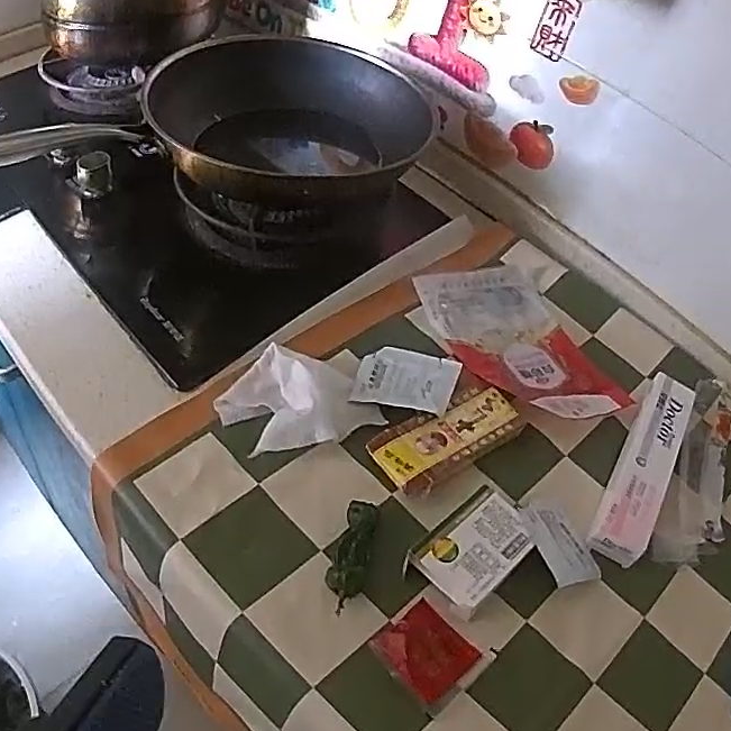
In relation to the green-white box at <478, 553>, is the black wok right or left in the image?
left

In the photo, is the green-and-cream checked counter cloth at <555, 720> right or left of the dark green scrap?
right

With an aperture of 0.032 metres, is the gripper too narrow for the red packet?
yep

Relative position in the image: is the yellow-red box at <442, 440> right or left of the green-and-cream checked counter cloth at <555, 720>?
left

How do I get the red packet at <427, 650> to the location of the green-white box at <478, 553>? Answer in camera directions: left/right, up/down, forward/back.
right 0.041 metres; up 0.069 metres; forward 0.047 metres

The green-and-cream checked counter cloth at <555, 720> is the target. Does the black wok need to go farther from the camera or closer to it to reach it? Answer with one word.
closer

